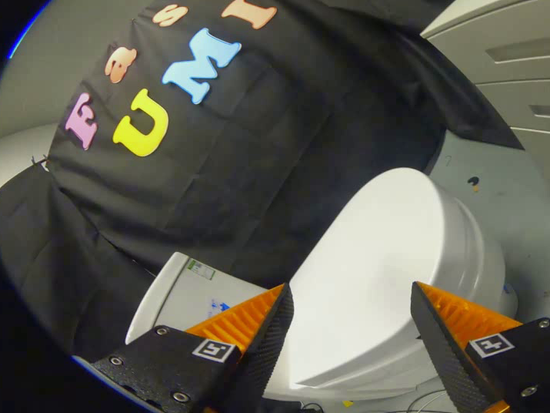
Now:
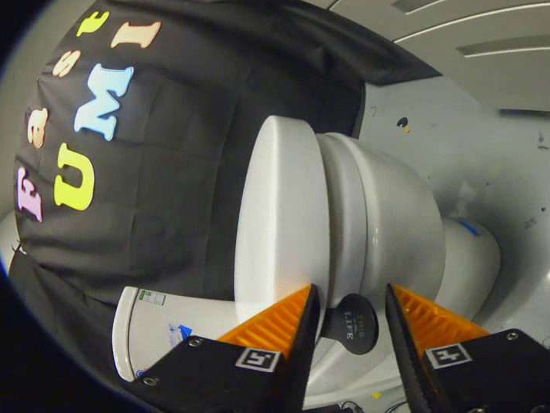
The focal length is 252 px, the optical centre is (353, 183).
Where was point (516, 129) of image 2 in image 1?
out of view
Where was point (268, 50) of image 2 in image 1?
[375, 73]
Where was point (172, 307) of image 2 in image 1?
[219, 284]
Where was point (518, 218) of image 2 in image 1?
[541, 288]
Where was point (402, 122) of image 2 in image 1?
[473, 180]
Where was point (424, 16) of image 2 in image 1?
[547, 122]
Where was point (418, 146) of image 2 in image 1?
[483, 207]
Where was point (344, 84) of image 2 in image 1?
[427, 125]
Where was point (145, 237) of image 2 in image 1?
[191, 204]
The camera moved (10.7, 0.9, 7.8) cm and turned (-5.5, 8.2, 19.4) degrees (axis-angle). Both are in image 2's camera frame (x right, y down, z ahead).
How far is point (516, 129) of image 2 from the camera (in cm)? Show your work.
Same point in image 1: out of view, so can't triangulate
Estimated depth ≈ 43.5 cm
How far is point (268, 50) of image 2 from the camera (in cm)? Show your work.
Same point in image 1: (375, 73)
Lens distortion: too large to triangulate
Estimated depth ≈ 86.9 cm
